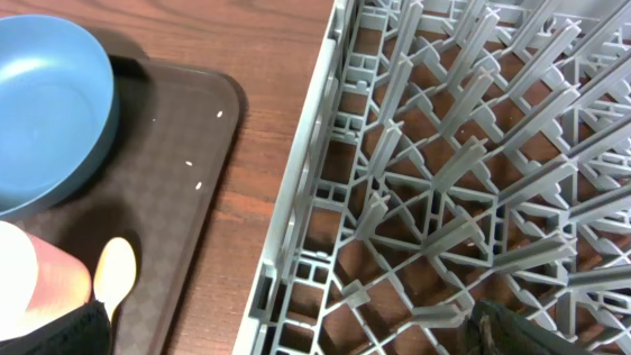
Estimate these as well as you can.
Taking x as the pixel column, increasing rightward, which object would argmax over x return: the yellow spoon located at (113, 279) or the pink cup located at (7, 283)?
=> The yellow spoon.
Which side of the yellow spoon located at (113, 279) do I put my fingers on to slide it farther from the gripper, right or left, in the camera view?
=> Right.
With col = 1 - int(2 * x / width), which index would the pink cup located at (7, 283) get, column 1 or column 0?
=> Column 1.
